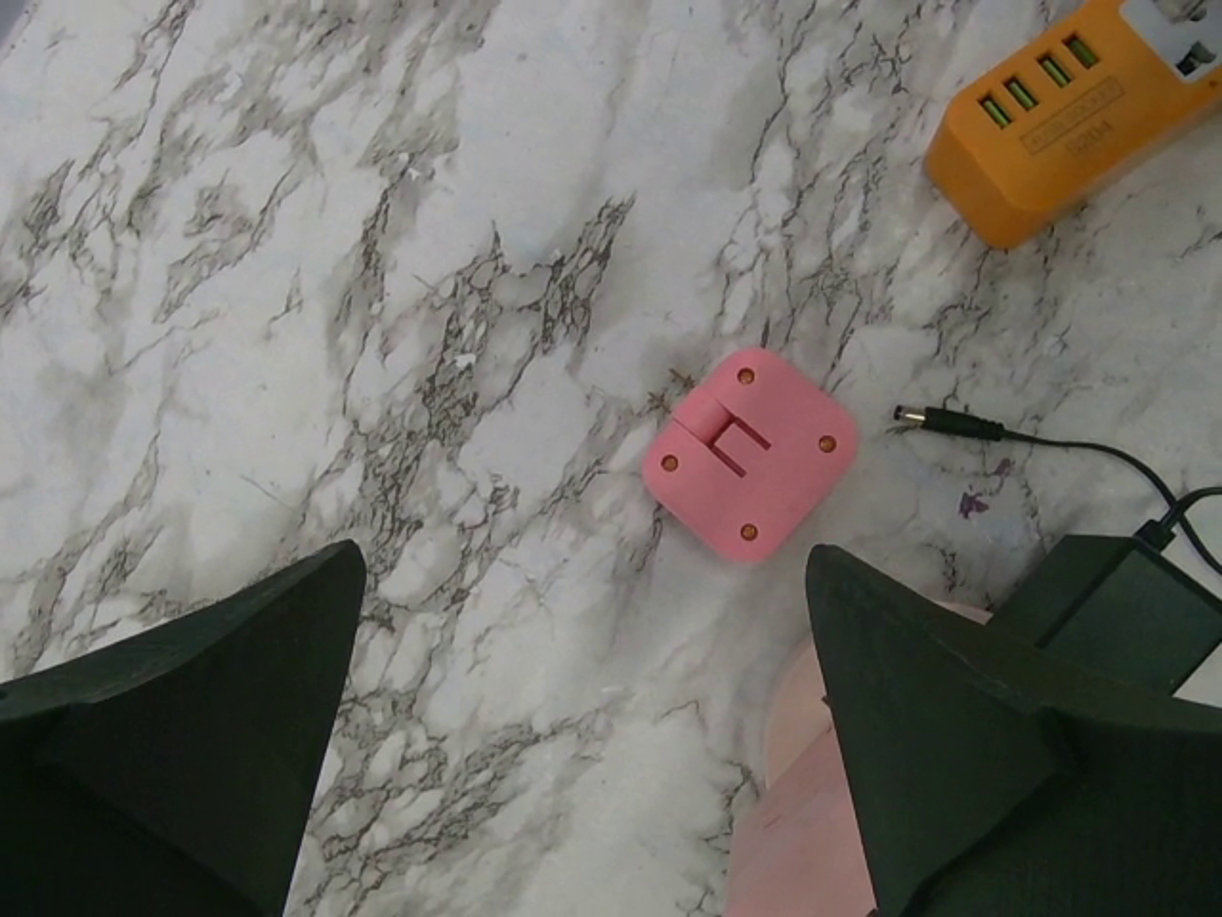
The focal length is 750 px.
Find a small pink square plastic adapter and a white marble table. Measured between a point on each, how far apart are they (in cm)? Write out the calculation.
Small pink square plastic adapter: pixel (749, 455), depth ≈ 25.7 cm
White marble table: pixel (382, 287), depth ≈ 31.4 cm
Offset in the image plane ≈ 16.1 cm
Depth offset = 31.4 - 25.7 = 5.7 cm
Total distance = sqrt(offset in the image plane^2 + depth offset^2) = sqrt(16.1^2 + 5.7^2) = 17.1 cm
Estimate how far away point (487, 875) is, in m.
0.28
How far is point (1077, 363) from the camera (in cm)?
25.5
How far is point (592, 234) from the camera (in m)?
0.30
